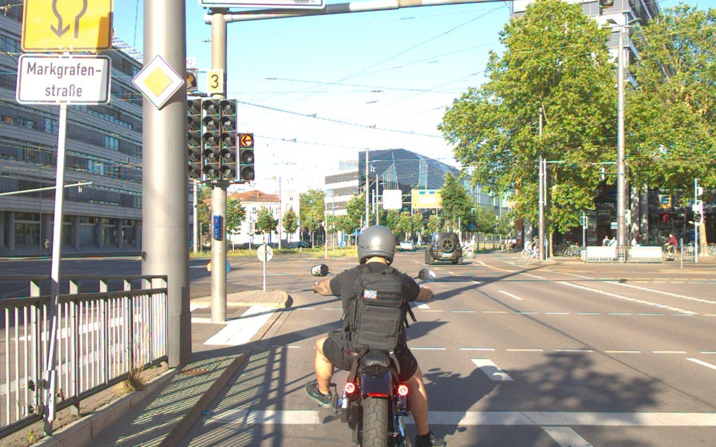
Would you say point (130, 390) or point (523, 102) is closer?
point (130, 390)

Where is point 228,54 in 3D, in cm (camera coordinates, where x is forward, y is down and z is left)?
(1416, -290, 233)

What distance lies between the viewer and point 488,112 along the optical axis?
205ft

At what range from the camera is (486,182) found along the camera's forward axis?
223 feet

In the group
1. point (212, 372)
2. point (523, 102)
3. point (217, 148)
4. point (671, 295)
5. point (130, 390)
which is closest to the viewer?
point (130, 390)

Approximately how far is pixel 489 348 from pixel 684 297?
12.3m

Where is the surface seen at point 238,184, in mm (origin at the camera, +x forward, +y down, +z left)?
(14118, -666, 2142)

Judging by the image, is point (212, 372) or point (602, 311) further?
point (602, 311)

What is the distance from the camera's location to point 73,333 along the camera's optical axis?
1178cm

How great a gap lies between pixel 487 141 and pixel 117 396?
209 ft

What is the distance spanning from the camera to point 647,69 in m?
66.9

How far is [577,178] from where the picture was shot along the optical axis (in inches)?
2675

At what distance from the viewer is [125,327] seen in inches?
265

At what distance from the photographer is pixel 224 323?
533 inches

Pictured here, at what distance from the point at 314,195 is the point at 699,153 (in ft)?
111

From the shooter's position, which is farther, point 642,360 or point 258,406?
point 642,360

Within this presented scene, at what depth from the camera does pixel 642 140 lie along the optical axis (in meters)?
67.6

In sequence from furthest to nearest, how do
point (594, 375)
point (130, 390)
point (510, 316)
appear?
point (510, 316)
point (594, 375)
point (130, 390)

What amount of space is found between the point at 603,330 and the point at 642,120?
174 feet

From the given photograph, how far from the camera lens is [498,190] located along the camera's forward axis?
70742 millimetres

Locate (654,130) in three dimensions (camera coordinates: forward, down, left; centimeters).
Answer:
(6035, -681, -2282)

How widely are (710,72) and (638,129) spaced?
6.56 m

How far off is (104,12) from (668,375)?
719cm
